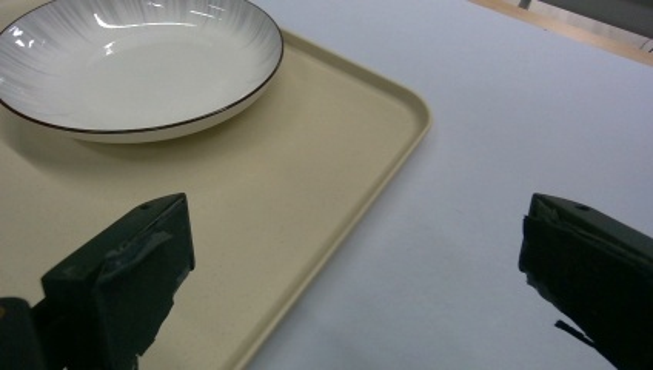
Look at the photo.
In this photo, of point (444, 250) and point (415, 117), the one closer to the camera is point (444, 250).
In this photo, of point (199, 127) and point (301, 17), the one closer to the camera is point (199, 127).
Point (375, 295) sits 7 in from the camera.
